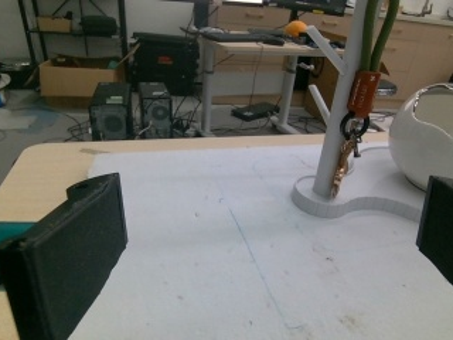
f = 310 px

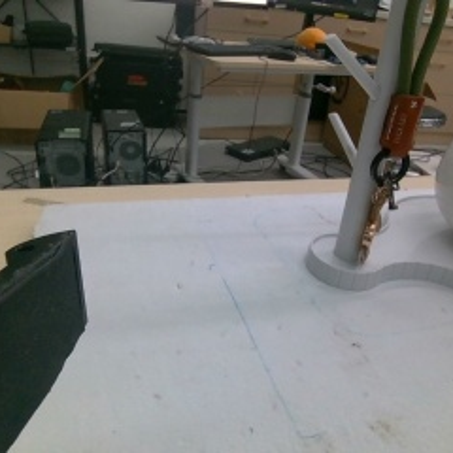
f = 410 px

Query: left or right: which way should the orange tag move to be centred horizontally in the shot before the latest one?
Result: left
